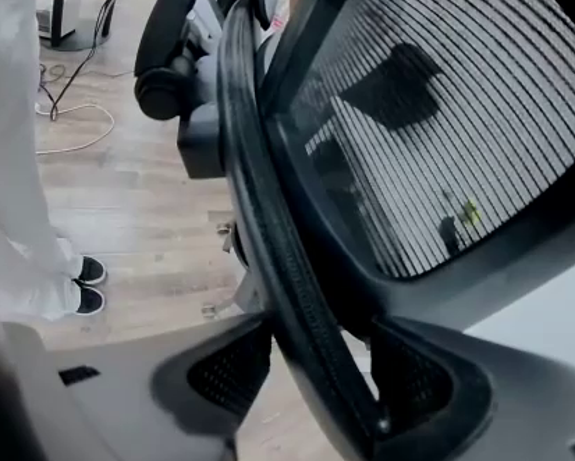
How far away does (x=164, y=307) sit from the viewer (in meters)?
0.86

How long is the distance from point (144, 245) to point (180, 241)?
0.16 metres

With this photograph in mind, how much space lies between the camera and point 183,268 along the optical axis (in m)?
0.92

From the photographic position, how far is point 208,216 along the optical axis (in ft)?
3.46

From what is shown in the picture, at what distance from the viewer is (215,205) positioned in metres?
1.09

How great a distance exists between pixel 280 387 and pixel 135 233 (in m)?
1.02

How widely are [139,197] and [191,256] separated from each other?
0.36 metres

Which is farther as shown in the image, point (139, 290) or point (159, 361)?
point (139, 290)

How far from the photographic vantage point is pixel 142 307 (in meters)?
0.80

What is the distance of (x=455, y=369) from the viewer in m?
0.04

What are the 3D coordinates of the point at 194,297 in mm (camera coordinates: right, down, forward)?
(-434, 311, 943)

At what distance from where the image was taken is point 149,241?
85.3 centimetres

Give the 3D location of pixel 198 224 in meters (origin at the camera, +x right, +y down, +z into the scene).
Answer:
(-0.438, -0.022, 1.014)

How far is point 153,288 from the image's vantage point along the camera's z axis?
837mm

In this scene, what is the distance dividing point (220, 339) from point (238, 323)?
0.01 meters

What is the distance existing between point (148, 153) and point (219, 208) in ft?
1.52

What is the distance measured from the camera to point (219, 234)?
1.06 metres

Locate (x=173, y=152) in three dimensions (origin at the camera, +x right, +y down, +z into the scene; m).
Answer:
(-0.622, -0.401, 1.032)

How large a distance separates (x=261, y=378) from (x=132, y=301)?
0.95 metres
